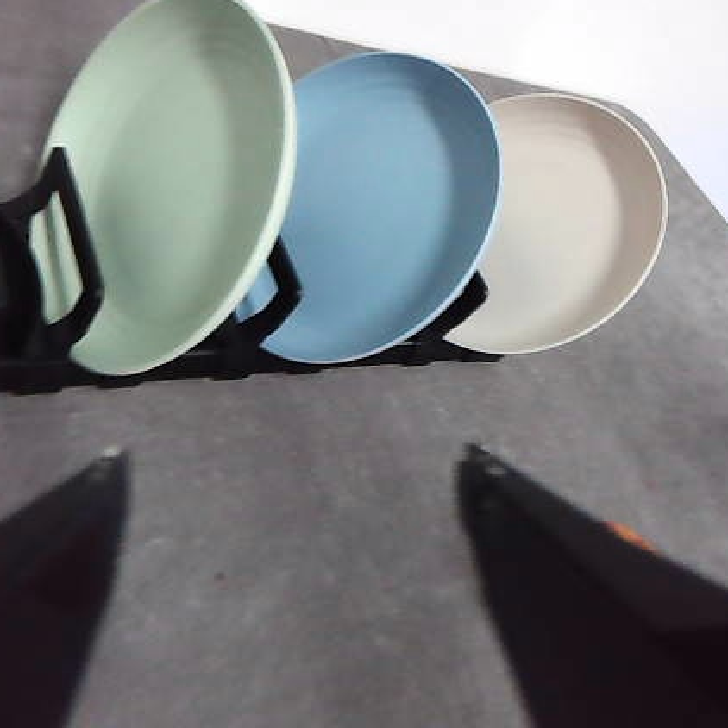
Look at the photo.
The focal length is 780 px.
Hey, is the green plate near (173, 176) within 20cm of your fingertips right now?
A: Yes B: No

B

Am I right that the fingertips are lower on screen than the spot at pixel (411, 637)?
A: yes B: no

B

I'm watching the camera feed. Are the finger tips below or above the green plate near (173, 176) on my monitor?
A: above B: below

B

